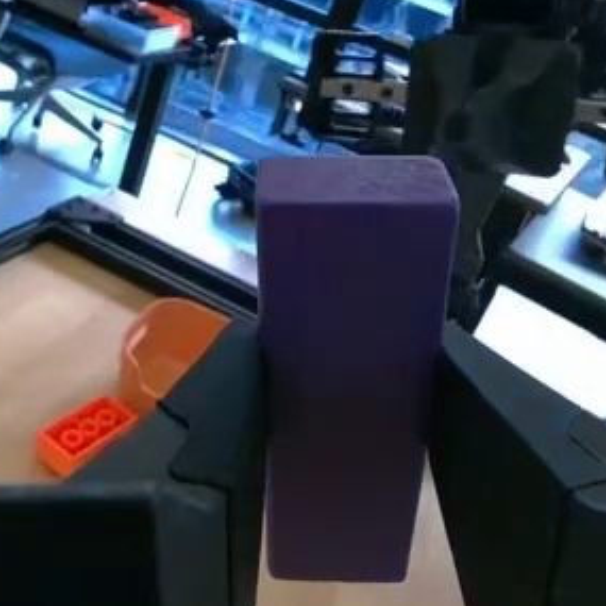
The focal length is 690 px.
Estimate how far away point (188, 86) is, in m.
3.444
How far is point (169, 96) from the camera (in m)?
2.342
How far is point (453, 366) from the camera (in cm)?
9.1
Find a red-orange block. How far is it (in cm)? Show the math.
Pixel: (73, 439)
Opposite edges: (42, 462), (120, 403)
Apparent span = √((120 - 42)² + (462 - 403)²) = 98 px
Physical span ≈ 6.8 cm
Depth = focal length · physical span / apparent span = 690 · 6.8 / 98 = 47.9 cm
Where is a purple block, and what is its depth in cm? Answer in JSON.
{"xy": [356, 213], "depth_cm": 8.6}
